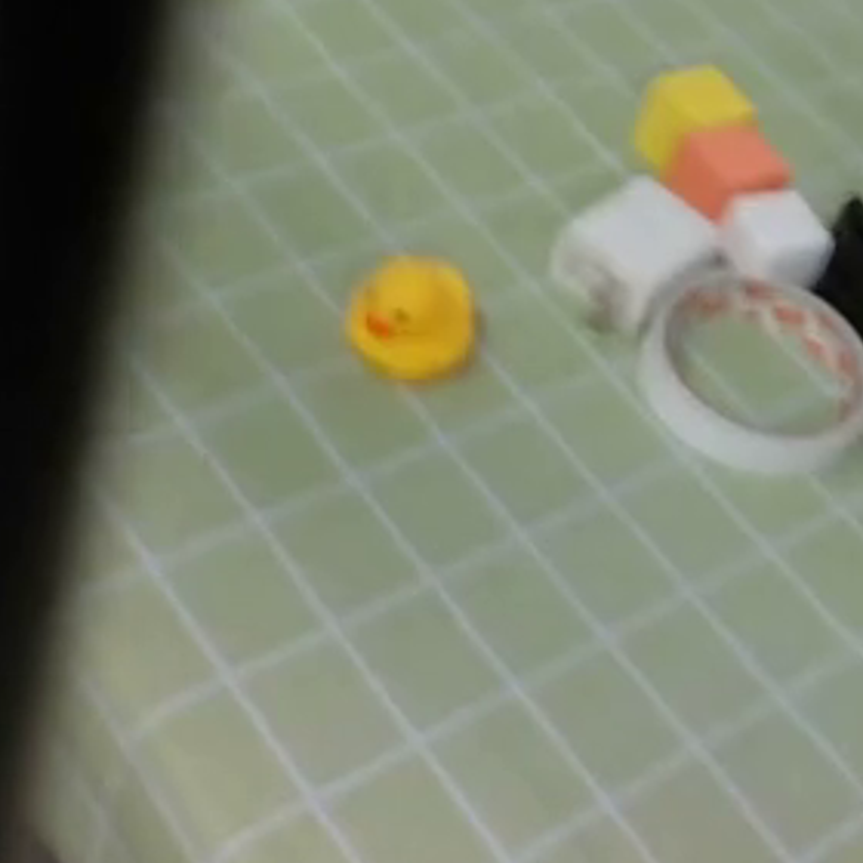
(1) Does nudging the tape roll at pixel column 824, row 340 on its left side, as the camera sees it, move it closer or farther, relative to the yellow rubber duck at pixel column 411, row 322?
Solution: farther
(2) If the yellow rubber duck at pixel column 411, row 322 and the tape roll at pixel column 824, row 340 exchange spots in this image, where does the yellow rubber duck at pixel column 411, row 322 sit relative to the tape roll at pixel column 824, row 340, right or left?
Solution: right
